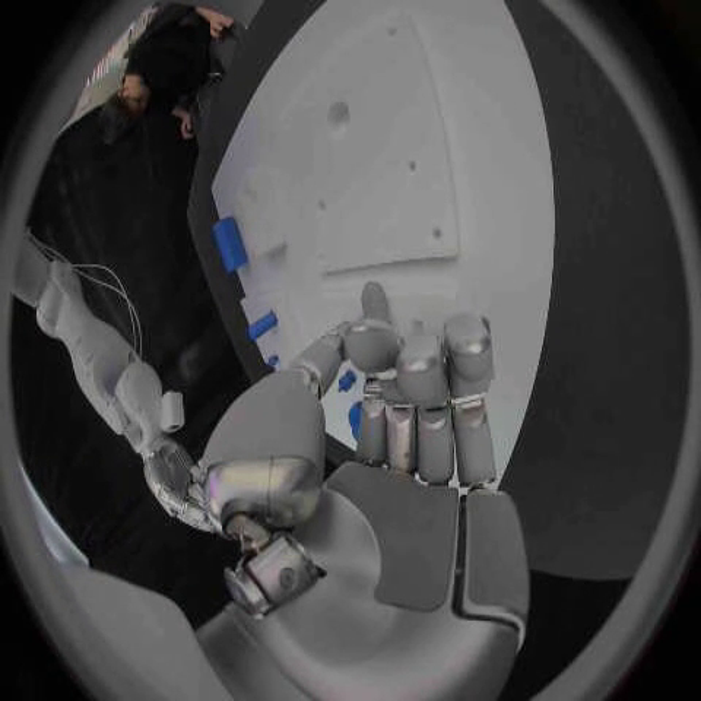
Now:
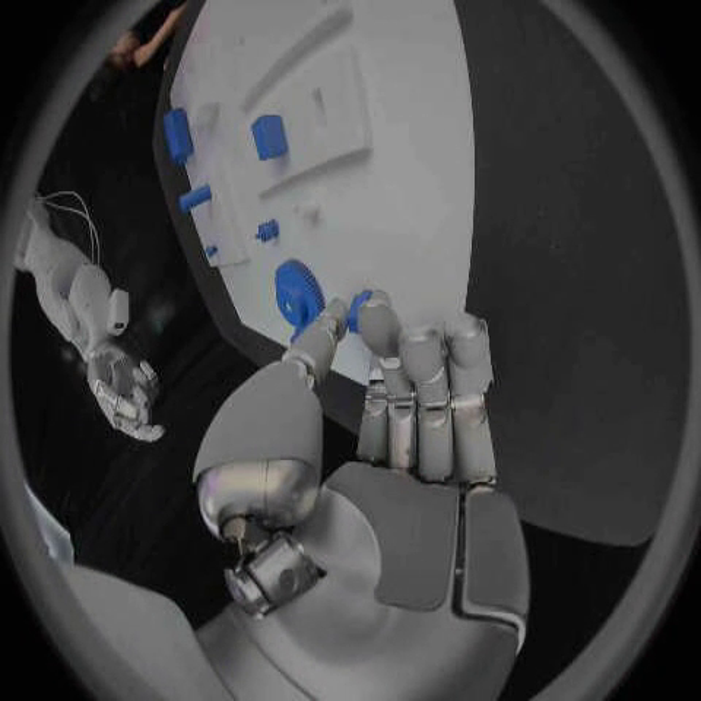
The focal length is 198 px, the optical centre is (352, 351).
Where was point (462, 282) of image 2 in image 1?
[506, 453]
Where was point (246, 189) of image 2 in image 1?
[320, 335]
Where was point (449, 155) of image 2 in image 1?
[514, 391]
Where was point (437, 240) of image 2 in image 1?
[494, 432]
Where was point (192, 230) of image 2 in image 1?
[237, 315]
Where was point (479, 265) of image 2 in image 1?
[519, 443]
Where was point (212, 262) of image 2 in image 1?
[268, 361]
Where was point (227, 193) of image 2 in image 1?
[295, 326]
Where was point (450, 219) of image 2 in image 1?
[506, 424]
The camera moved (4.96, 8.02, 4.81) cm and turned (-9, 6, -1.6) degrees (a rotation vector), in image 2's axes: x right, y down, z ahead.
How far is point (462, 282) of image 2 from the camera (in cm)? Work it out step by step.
Match in image 1: (506, 453)
Lens distortion: too large to triangulate
Depth by eye ≈ 9.8 cm
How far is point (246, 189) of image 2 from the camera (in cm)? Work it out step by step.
Match in image 1: (320, 335)
Lens distortion: too large to triangulate
Depth by eye ≈ 15.3 cm
